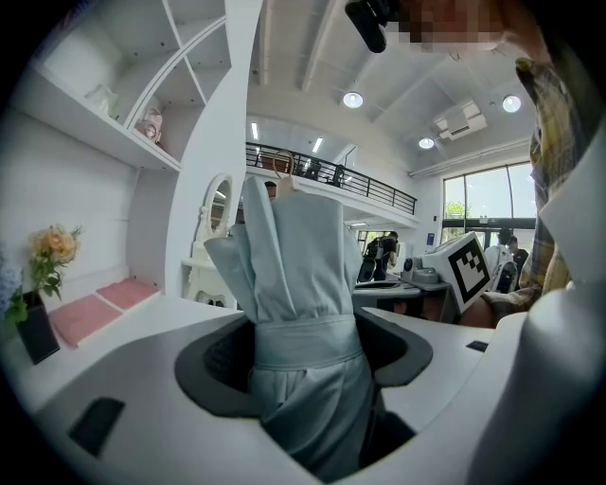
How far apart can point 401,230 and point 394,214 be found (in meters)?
1.398

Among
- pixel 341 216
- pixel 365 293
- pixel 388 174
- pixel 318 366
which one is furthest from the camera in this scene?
pixel 388 174

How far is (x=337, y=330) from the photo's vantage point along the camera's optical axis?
0.260 ft

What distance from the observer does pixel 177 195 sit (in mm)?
688

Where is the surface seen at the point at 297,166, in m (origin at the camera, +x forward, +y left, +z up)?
(4.194, 0.189, 2.382)

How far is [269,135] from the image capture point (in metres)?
4.418

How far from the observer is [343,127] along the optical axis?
401.5cm

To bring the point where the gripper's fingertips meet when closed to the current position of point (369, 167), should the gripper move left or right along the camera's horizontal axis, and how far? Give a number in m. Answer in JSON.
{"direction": "right", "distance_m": 2.360}

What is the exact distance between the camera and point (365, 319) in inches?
3.35

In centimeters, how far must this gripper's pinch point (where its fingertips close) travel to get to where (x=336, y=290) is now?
3.6

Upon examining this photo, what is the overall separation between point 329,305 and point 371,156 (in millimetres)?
5903

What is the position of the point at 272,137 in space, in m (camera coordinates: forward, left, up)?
(4.469, 1.144, 3.781)

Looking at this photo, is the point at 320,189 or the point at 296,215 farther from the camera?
the point at 320,189

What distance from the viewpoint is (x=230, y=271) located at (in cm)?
8.5

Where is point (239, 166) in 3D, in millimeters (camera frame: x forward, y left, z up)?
(1728, 883, 1035)

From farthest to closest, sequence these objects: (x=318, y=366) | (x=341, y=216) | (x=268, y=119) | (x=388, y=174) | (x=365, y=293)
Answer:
1. (x=388, y=174)
2. (x=268, y=119)
3. (x=365, y=293)
4. (x=341, y=216)
5. (x=318, y=366)

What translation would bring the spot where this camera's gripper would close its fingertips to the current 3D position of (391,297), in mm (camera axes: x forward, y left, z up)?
(24, -86, -7)

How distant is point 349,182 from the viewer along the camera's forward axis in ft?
14.782

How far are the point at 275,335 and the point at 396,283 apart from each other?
6.75 inches

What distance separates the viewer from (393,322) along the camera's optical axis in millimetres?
73

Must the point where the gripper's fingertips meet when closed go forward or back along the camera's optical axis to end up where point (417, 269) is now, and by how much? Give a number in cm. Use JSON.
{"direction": "forward", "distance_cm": 4.8}

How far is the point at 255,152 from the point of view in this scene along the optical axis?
3913 mm

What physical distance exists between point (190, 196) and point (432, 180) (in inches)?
282.36

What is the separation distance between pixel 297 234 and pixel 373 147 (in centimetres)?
600.6

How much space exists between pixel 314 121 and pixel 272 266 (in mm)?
5481

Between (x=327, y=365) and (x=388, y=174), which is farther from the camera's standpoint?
(x=388, y=174)

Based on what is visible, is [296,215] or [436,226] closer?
[296,215]
